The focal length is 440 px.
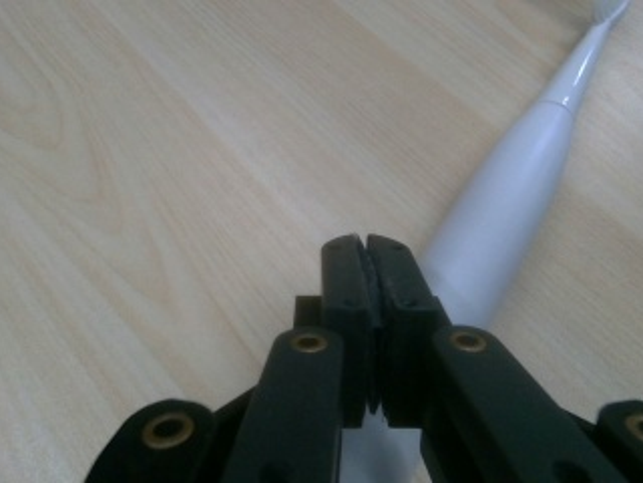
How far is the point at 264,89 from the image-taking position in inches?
6.69

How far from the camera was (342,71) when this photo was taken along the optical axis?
6.85 inches

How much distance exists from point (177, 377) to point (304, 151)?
86 millimetres

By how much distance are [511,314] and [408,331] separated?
0.071 metres

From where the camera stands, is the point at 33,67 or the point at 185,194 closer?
the point at 185,194

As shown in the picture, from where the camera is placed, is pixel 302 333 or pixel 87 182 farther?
pixel 87 182

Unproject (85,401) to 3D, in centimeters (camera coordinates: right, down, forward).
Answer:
(-6.6, 4.5, 12.1)

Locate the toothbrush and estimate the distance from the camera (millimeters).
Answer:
[507,190], 145 millimeters

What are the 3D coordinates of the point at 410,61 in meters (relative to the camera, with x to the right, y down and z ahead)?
(0.036, -0.073, 0.176)

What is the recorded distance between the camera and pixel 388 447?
9.3cm

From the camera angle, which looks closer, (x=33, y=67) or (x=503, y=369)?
(x=503, y=369)

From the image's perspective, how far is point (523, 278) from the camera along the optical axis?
0.451 ft

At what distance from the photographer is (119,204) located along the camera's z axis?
148mm

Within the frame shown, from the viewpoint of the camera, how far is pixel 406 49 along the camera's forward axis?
0.588ft

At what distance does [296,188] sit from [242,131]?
3.2 centimetres

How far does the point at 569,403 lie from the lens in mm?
122

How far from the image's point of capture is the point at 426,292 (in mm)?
81

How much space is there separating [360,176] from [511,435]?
112 millimetres
